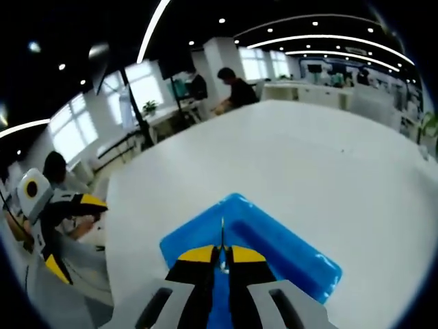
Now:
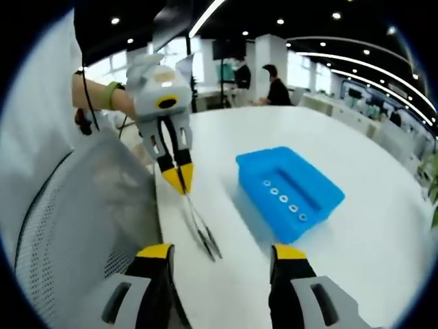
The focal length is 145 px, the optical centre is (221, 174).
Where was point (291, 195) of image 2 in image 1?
hidden
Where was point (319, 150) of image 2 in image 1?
[294, 158]
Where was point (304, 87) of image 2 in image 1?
[264, 78]
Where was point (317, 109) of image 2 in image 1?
[282, 97]
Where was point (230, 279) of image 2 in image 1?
out of view
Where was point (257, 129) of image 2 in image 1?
[210, 153]
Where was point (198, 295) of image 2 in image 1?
out of view
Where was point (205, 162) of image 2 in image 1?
[147, 231]
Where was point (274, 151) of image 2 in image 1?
[219, 207]
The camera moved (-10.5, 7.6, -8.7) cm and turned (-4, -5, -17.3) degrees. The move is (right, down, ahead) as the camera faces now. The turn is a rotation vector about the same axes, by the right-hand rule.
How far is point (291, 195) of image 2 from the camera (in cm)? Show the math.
In image 1: hidden, so can't triangulate
Depth by eye: about 24.0 cm
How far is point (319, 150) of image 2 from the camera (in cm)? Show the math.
In image 1: (294, 158)
Lens distortion: too large to triangulate
Depth by eye: about 38.0 cm
